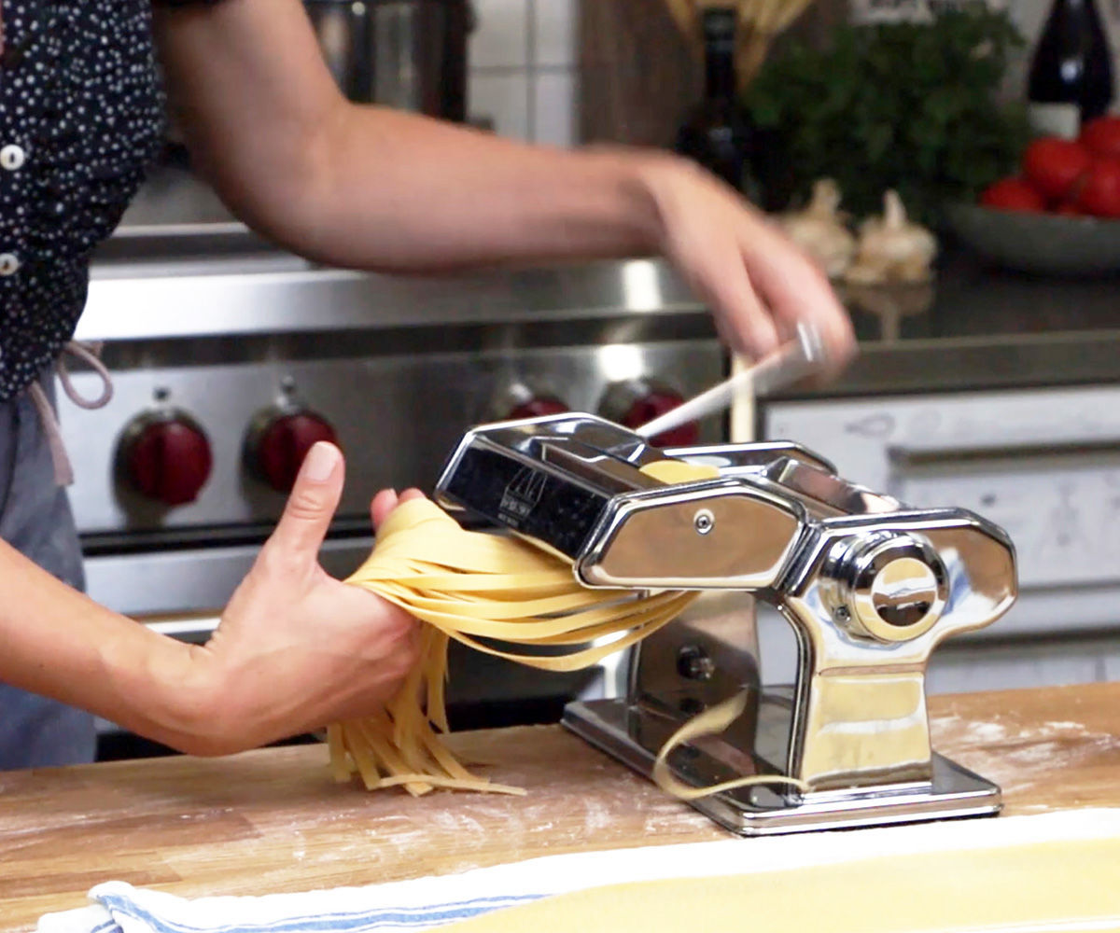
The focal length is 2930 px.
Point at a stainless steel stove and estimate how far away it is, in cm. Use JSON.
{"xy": [343, 381], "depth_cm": 201.8}
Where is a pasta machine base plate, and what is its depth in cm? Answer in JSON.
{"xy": [771, 799], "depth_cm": 127.1}
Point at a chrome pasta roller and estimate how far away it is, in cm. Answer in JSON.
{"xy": [786, 563], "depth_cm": 126.3}
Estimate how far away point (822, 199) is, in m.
2.307
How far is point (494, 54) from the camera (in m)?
2.472
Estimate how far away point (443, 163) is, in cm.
160.2
